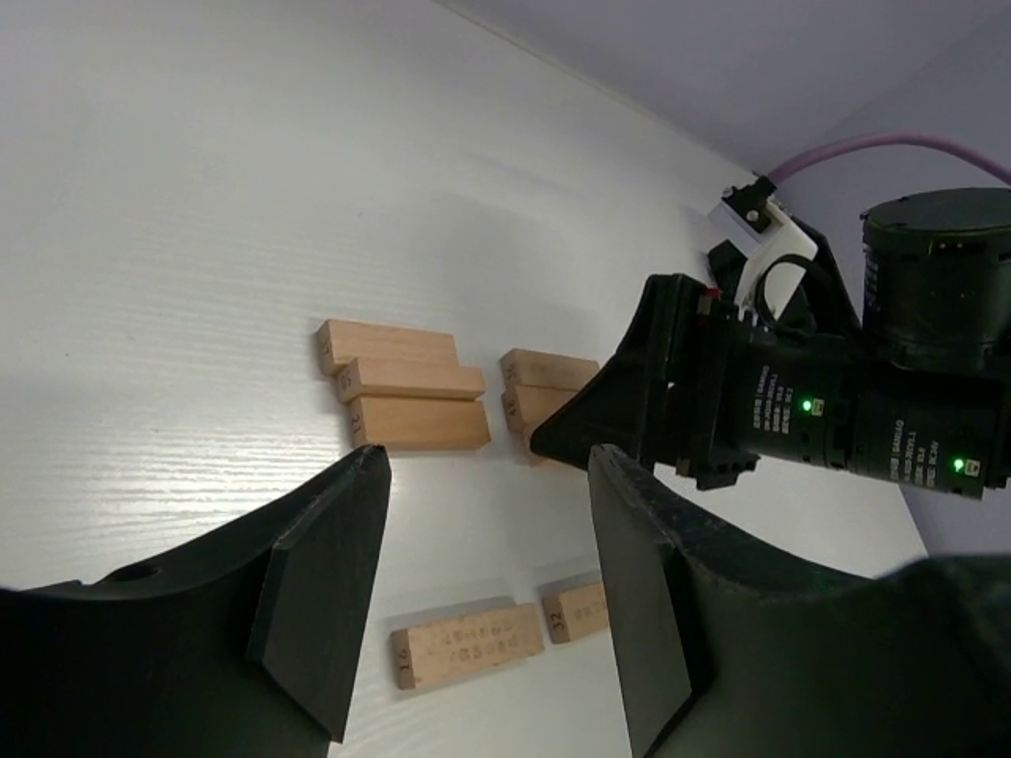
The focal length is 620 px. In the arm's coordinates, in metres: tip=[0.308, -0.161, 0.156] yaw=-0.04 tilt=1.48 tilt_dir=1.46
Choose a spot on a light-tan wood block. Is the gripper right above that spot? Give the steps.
Light-tan wood block: pixel (345, 340)
Spot straight below the gripper: (274, 585)
Offset right in the picture: about 0.005 m
Offset up in the picture: about 0.116 m
Picture right, in the arm's axes = (cos(yaw), sin(yaw)) = (cos(-0.04), sin(-0.04)) = (0.999, -0.040)
Picture up, in the arm's axes = (-sin(yaw), cos(yaw)) = (0.040, 0.999)
Move = offset right * picture right + offset up * picture up = 0.005 * (0.999, -0.040) + 0.116 * (0.040, 0.999) = (0.010, 0.116) m
Goal = tip + move = (0.308, -0.161) + (0.010, 0.116) = (0.318, -0.045) m
Distance to move = sqrt(0.010^2 + 0.116^2) = 0.116 m
Lined up (within 0.02 m)? 0.116 >= 0.02, so no
